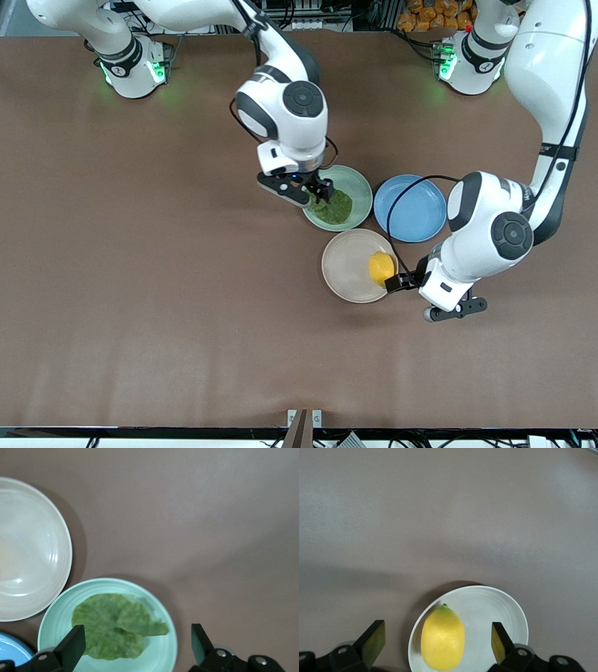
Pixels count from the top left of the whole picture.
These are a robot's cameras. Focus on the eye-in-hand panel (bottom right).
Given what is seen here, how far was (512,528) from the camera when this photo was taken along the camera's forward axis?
0.29 meters

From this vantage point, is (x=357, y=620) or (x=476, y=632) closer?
(x=357, y=620)

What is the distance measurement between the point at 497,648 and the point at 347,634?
23.2cm

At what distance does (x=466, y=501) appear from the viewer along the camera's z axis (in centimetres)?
27.2

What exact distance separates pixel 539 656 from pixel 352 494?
1.386ft

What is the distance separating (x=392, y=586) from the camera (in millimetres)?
268

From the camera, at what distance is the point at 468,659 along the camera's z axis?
0.31m

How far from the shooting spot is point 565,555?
325 millimetres

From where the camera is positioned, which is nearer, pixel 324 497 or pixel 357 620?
pixel 324 497

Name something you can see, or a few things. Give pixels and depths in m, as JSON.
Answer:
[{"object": "lemon", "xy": [443, 638], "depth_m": 0.232}, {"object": "plate", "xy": [495, 607], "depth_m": 0.297}]

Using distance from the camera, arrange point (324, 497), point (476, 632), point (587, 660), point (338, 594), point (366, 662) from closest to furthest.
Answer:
point (366, 662)
point (324, 497)
point (338, 594)
point (476, 632)
point (587, 660)

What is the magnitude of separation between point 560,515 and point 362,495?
1.042 feet

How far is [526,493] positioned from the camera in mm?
291

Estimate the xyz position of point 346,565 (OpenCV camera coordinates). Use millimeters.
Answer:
(-143, 5, 250)

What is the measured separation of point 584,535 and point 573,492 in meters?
0.08

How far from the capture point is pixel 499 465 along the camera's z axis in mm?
275

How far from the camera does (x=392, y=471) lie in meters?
0.24

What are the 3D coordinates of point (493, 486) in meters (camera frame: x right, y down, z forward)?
(0.068, -0.117, 0.278)
